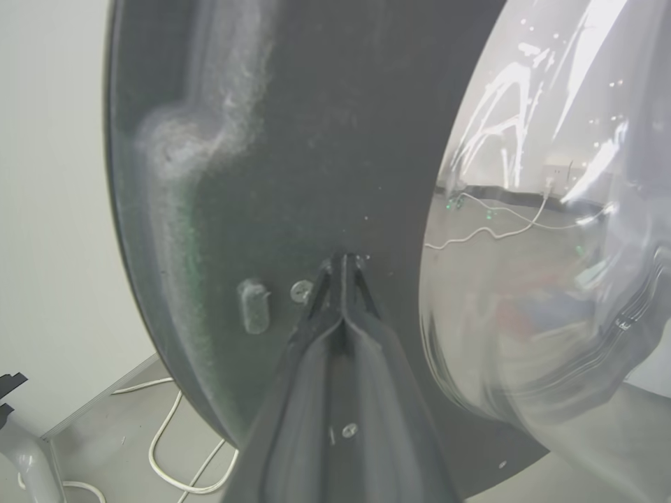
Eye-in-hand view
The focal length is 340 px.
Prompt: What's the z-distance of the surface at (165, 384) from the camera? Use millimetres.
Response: About 872 mm.

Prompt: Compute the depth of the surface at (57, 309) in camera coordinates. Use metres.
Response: That's 0.647 m.

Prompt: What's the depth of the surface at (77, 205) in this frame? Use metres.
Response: Depth: 0.598 m.

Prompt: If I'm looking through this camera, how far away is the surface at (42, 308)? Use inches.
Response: The camera is 24.8 in from the surface at (42, 308).

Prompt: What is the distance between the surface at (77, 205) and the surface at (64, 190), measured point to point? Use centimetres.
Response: About 3.3 cm apart.

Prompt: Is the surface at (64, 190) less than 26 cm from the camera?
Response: no

